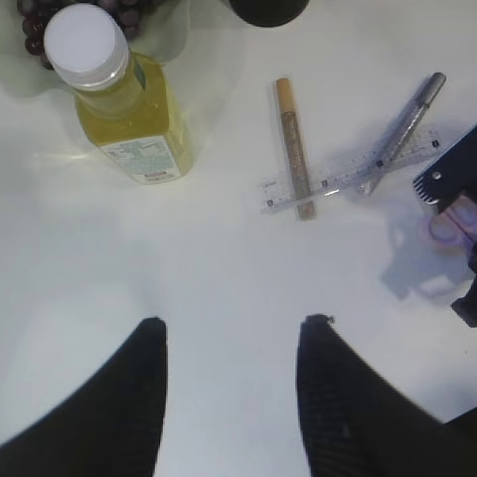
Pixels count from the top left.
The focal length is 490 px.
<question>how far sideways is the bottle at <128, 114> from the tool tip
A rough figure will do. Don't use digits.</question>
<answer>Left: six centimetres</answer>
<question>Would a 10 centimetres advance of the TCP along its approach vector fall short of the bottle at <128, 114>? (yes/no)</question>
<answer>Yes</answer>
